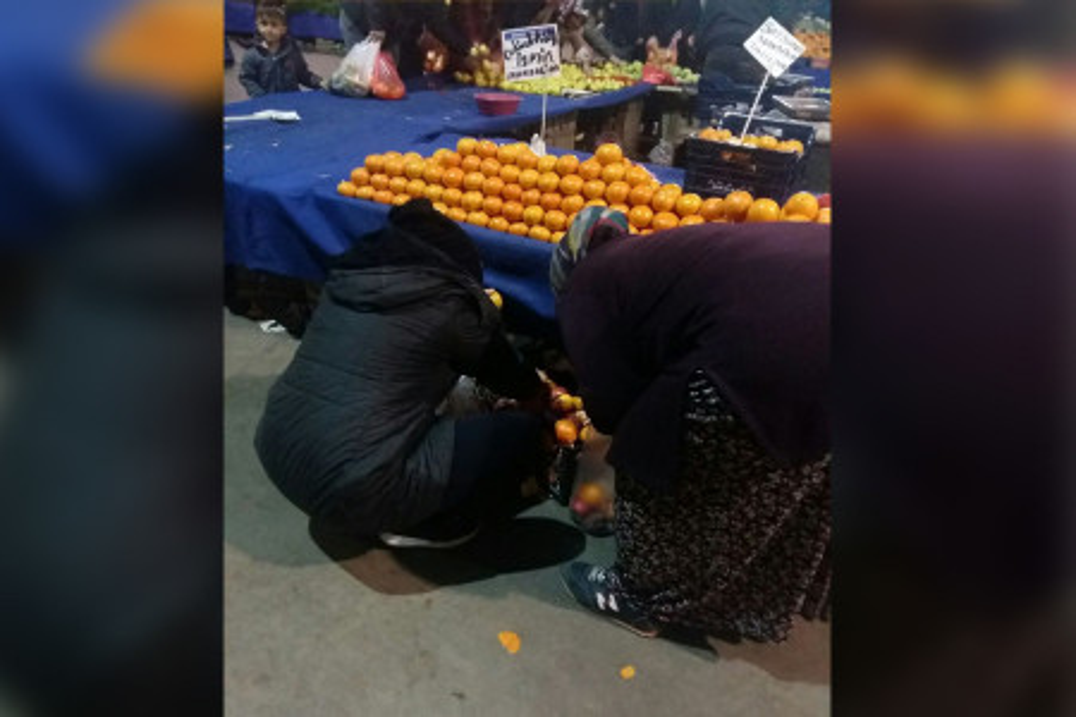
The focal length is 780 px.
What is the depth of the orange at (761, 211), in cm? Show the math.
Opposite edges: (747, 210), (780, 210)
Physical size ≈ 9.8 cm
Size in the image = 780 - 747 = 33 px
Distance = focal length × physical size / size in the image = 780 × 9.8 / 33 = 231.6 cm
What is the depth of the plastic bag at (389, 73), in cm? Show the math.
Opposite edges: (386, 51), (386, 99)
Physical size ≈ 33.1 cm
Size in the image = 99 - 51 = 48 px
Distance = focal length × physical size / size in the image = 780 × 33.1 / 48 = 537.9 cm
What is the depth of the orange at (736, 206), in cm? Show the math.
Opposite edges: (723, 201), (754, 200)
Physical size ≈ 9.5 cm
Size in the image = √((754 - 723)² + (201 - 200)²) = 31 px
Distance = focal length × physical size / size in the image = 780 × 9.5 / 31 = 239.0 cm
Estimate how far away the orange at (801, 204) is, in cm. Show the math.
Opposite edges: (781, 208), (820, 208)
Physical size ≈ 10.8 cm
Size in the image = 820 - 781 = 39 px
Distance = focal length × physical size / size in the image = 780 × 10.8 / 39 = 216.0 cm
